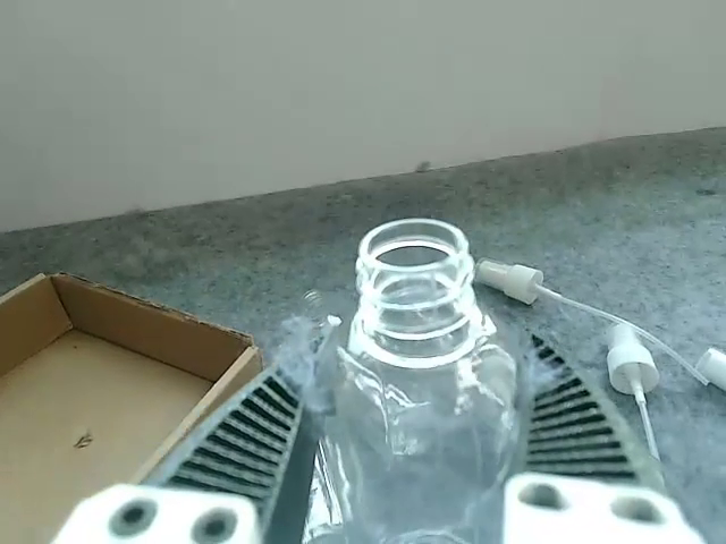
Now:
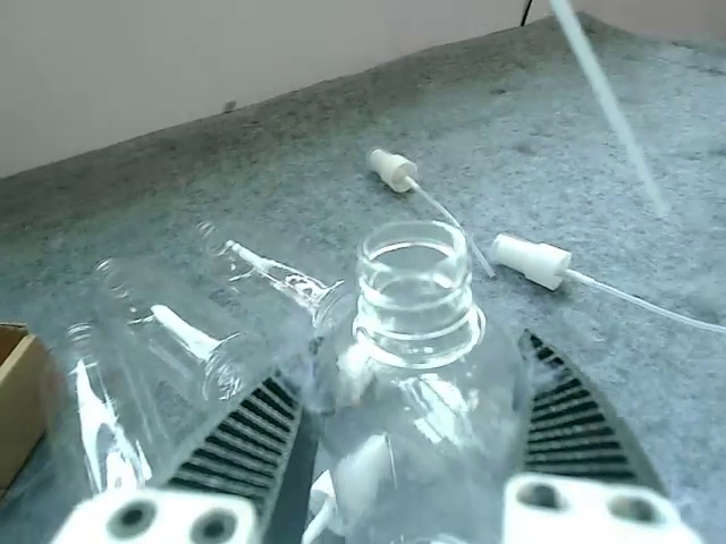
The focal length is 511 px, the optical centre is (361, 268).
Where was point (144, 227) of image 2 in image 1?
[338, 265]
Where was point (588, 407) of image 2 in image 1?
on the gripper
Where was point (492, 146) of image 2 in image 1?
[698, 249]
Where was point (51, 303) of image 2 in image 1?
[255, 317]
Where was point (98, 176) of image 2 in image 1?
[302, 212]
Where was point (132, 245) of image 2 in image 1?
[326, 280]
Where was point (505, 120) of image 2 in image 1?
[713, 224]
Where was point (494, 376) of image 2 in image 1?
moved
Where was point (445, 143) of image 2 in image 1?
[643, 236]
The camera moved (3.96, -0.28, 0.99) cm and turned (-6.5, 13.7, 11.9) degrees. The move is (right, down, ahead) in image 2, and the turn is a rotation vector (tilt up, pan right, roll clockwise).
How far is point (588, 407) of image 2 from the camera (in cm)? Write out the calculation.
In image 1: it moves with the camera, so can't triangulate
Depth by eye ≈ 10.0 cm
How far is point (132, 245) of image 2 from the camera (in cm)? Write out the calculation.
In image 1: (326, 280)
Lens distortion: small
Without the rotation = (326, 280) rotated by (6.5, -13.7, -11.9) degrees = (196, 242)
Parallax in x = 196 - 132 = 64 px
Pixels from centre = 196 - 361 = -165 px
Depth = (focal length × move right - pixels from centre × move ahead) / parallax = (511 × 3.96 - (-165) × 0.99) / 64 = (2023.56 - (-163.35)) / 64 = 2186.91 / 64 = 34.2 cm
